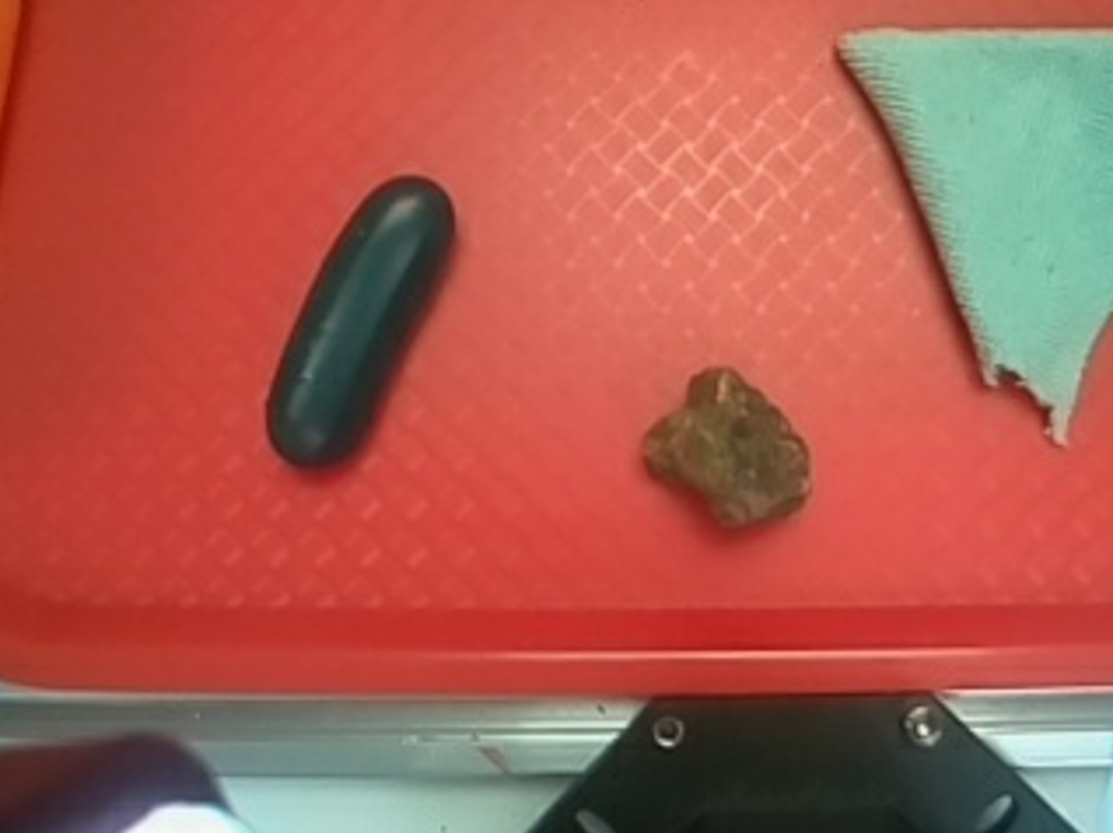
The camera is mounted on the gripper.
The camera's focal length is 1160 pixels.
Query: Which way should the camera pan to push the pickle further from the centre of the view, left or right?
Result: Right
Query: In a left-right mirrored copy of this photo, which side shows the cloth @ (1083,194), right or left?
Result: Left
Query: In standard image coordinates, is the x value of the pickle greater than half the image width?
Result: No
